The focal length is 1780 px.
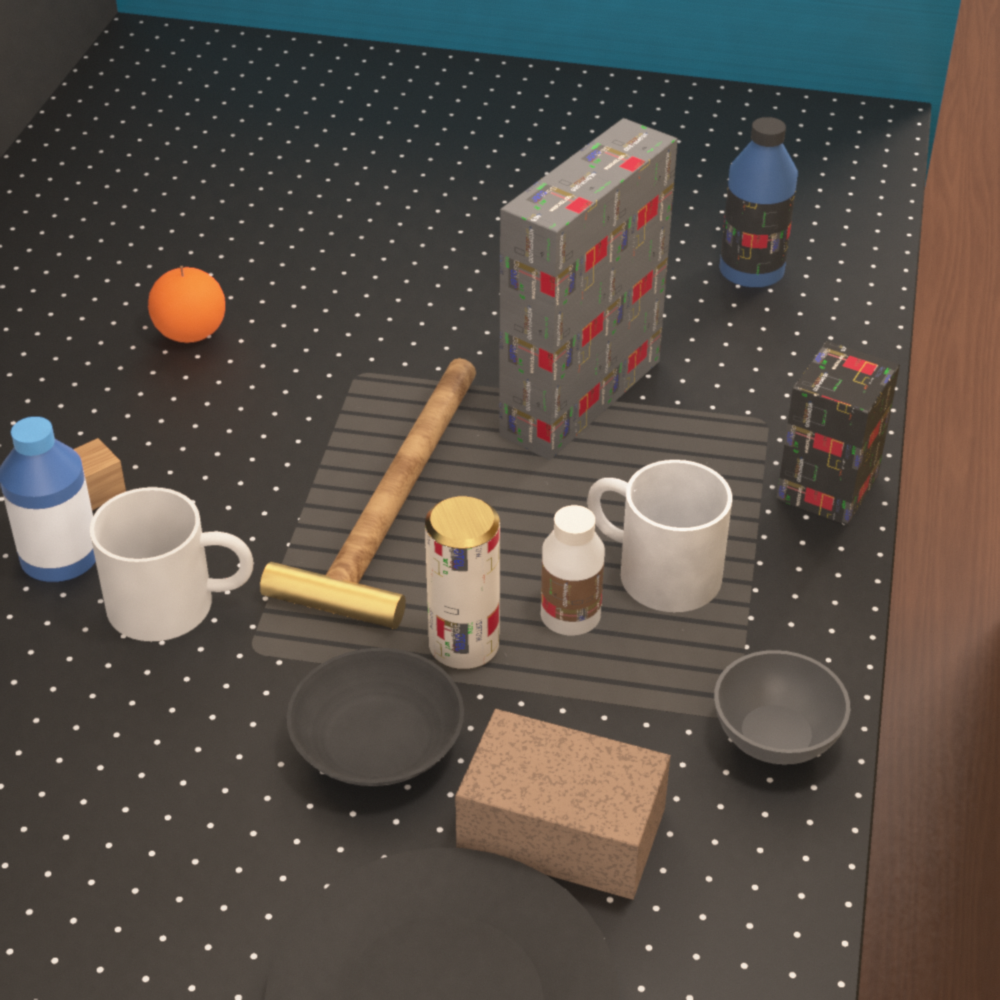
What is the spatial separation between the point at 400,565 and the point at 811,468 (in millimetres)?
339

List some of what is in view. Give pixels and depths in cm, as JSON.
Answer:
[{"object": "bottle", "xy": [759, 208], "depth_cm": 163.7}]

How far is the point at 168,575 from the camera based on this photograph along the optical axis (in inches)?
51.72

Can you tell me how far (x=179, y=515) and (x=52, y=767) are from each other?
0.217 m

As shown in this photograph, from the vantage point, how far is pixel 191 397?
1.570 meters

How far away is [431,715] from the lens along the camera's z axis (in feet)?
4.229

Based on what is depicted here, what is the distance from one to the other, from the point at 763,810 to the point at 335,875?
0.299m

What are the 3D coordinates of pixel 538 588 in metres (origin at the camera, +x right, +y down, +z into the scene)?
(0.030, 0.069, 1.397)

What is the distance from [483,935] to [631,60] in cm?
115.5

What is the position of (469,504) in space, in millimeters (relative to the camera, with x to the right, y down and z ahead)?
(-22, 3, 1270)

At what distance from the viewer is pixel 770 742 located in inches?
50.29

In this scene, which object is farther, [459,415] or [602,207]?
[459,415]

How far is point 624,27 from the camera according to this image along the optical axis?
1.972m

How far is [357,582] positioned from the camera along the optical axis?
138.4cm

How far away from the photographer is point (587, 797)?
117.1 cm

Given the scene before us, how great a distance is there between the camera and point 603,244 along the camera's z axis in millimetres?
1424

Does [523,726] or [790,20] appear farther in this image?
[790,20]

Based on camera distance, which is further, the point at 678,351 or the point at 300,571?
the point at 678,351
